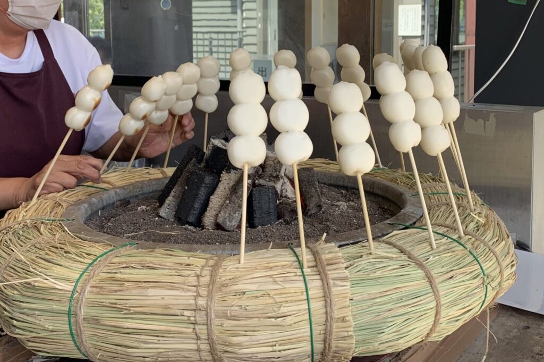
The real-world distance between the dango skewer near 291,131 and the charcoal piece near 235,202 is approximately 1.2 feet.
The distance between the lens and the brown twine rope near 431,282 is 4.1 feet.
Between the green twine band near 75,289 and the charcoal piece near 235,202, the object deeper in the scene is the charcoal piece.
